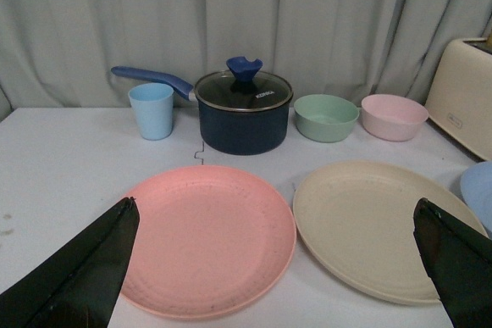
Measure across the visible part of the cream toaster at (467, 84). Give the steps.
Physical size ~ 19.9 cm
Edges: (467, 39), (467, 147)
Apparent size = 147 - 39 = 108 px
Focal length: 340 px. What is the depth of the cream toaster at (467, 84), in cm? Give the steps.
Distance from the camera = focal length * physical size / apparent size = 340 * 19.9 / 108 = 62.6 cm
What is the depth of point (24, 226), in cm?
42.9
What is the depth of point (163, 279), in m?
0.364
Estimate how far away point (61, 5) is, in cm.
55.4
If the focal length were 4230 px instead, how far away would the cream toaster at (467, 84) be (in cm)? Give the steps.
Distance from the camera = focal length * physical size / apparent size = 4230 * 19.9 / 108 = 779.4 cm
